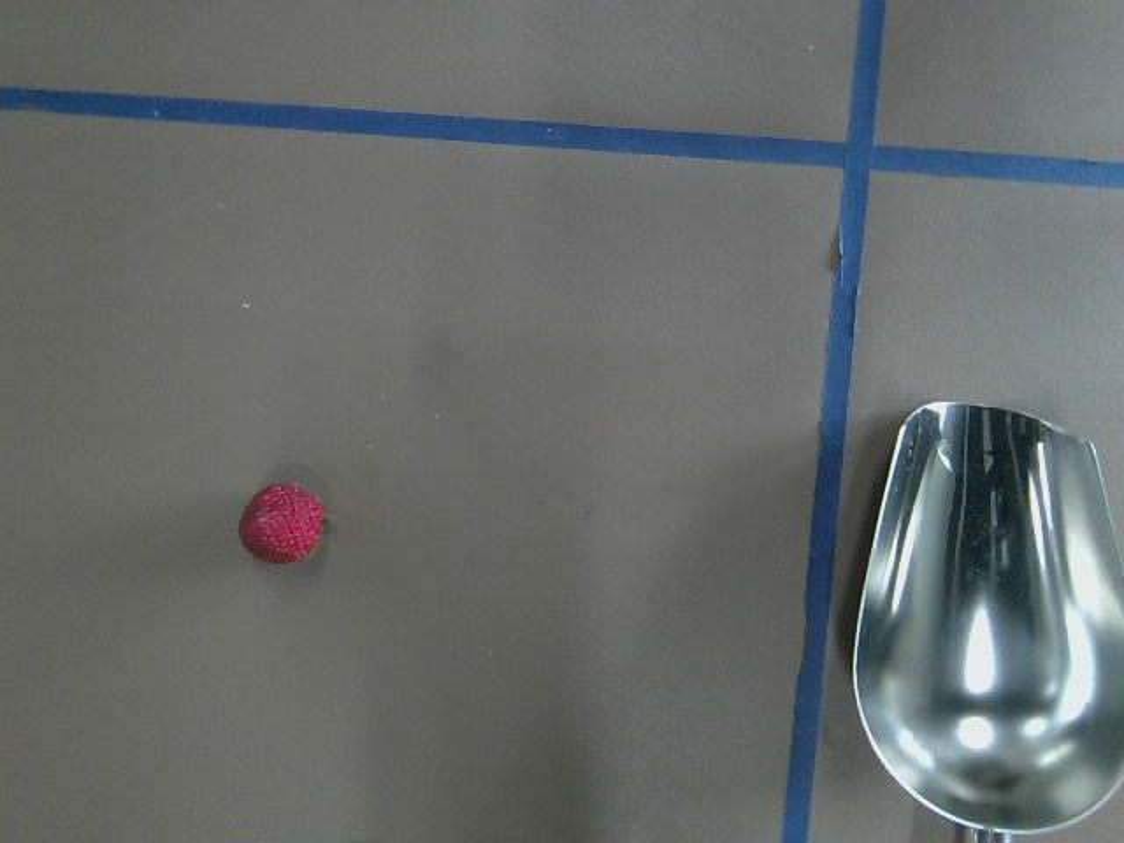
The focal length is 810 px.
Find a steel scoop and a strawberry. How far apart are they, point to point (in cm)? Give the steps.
Steel scoop: pixel (989, 641), depth ≈ 29.7 cm
Strawberry: pixel (283, 517), depth ≈ 30.6 cm
Difference in the image plane ≈ 26.5 cm
Depth difference = 30.6 - 29.7 = 0.9 cm
Distance = sqrt(difference in the image plane^2 + depth difference^2) = sqrt(26.5^2 + 0.9^2) = 26.5 cm
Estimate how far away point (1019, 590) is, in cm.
29.7
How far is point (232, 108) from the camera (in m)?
0.333
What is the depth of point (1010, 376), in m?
0.315
